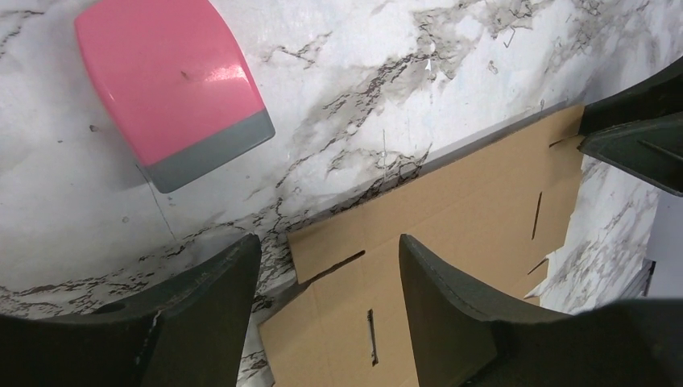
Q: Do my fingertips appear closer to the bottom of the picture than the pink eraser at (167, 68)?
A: Yes.
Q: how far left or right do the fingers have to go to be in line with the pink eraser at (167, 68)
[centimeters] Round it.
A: Close to 4 cm to the left.
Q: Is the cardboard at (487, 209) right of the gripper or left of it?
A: The cardboard at (487, 209)? right.
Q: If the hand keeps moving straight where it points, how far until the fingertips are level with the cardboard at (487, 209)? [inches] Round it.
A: The cardboard at (487, 209): 3 in.
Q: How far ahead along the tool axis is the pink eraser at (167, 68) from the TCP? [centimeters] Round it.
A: 1 cm.
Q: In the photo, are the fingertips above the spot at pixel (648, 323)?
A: Yes.
